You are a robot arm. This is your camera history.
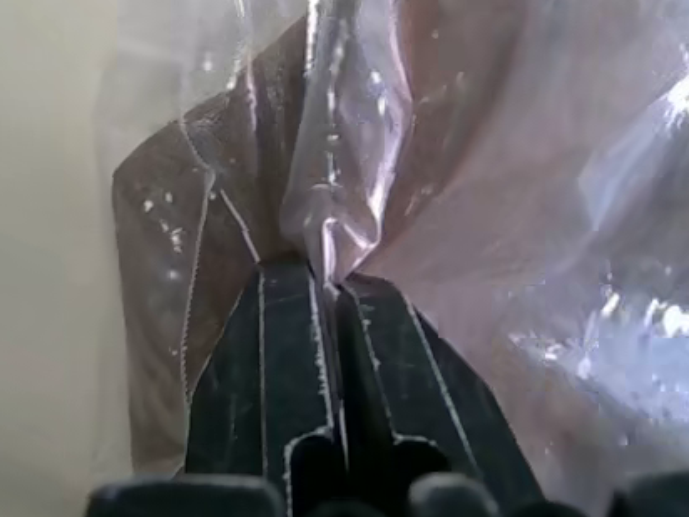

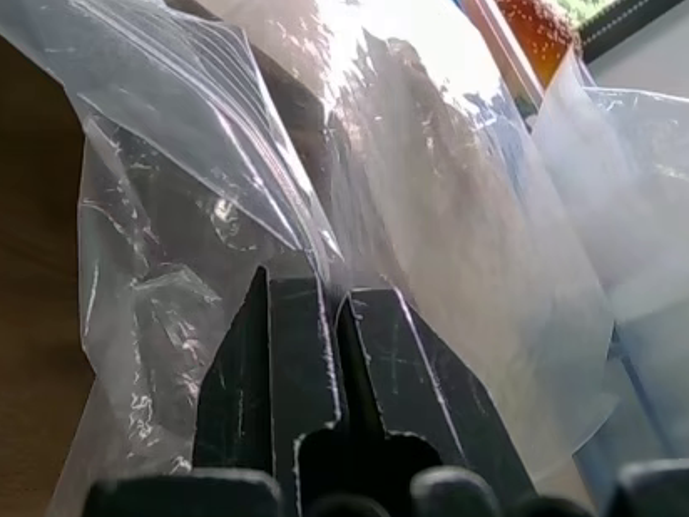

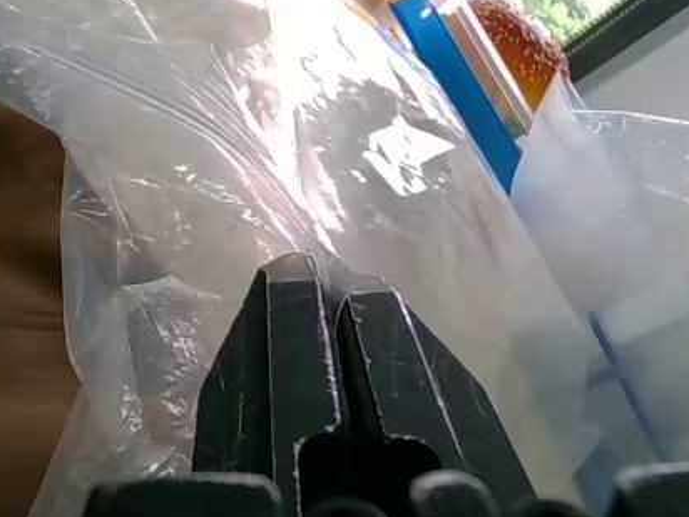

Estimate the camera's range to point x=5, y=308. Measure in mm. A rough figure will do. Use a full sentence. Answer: Seen from the camera, point x=5, y=308 lies at a depth of 110 millimetres.
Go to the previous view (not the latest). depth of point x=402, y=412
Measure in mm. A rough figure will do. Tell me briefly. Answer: The z-distance from the camera to point x=402, y=412 is 69 millimetres.
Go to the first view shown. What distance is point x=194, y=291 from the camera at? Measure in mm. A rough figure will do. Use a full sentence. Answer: The distance from the camera to point x=194, y=291 comes out to 101 millimetres.
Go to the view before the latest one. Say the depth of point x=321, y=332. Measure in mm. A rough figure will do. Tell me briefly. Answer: In camera coordinates, point x=321, y=332 has a depth of 79 millimetres.
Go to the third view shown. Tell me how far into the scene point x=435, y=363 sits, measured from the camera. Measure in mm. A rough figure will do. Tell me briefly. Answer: The distance between the lens and point x=435, y=363 is 75 millimetres.
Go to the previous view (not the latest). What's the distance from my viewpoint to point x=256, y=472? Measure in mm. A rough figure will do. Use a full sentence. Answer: From where the picture was taken, point x=256, y=472 is about 61 millimetres away.
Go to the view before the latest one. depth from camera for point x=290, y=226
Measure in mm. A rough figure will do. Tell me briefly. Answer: Point x=290, y=226 lies at roughly 109 millimetres from the camera.
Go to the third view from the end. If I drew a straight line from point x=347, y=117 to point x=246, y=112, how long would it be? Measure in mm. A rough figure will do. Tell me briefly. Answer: Straight-line distance, point x=347, y=117 to point x=246, y=112: 16 millimetres.
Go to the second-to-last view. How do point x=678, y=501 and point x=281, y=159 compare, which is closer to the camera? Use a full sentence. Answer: Of point x=678, y=501 and point x=281, y=159, nearest the camera position is point x=678, y=501.
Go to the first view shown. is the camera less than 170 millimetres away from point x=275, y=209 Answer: yes
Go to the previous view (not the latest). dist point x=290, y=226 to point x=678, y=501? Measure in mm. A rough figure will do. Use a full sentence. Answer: A string stretched from point x=290, y=226 to point x=678, y=501 would measure 68 millimetres.
